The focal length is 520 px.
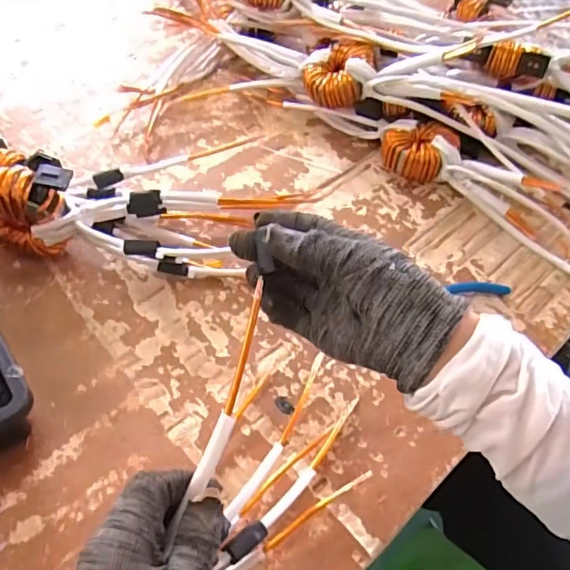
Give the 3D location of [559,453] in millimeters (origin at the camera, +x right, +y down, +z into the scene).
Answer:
(141, 87, 269)

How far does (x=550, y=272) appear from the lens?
56.6 centimetres

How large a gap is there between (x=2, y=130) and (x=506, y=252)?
2.086 ft

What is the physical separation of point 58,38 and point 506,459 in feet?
2.763

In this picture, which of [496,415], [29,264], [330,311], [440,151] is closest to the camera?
[496,415]

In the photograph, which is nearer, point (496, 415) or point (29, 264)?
point (496, 415)

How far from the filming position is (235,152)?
0.662 m

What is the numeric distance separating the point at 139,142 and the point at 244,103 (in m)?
0.162

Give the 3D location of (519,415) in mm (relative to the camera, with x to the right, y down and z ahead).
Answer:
(121, 67, 269)

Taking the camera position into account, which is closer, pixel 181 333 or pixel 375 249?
pixel 375 249

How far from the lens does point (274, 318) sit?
354mm

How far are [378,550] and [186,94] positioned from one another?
61.4cm

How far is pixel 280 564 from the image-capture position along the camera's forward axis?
1.235ft

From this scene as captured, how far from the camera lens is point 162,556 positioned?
0.947 ft

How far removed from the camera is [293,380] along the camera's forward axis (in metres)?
0.468

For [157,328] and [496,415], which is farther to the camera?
[157,328]

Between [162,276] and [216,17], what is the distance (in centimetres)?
44.6

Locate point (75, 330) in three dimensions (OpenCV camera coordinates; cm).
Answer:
(-19.7, 4.3, 49.1)

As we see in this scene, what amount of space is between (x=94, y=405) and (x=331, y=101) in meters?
0.452

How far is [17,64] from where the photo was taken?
0.760 meters

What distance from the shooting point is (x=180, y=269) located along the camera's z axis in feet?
1.709

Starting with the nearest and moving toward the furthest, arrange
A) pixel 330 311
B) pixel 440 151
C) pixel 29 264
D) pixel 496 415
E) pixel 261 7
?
pixel 496 415 < pixel 330 311 < pixel 29 264 < pixel 440 151 < pixel 261 7

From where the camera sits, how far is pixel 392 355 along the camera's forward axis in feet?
0.952
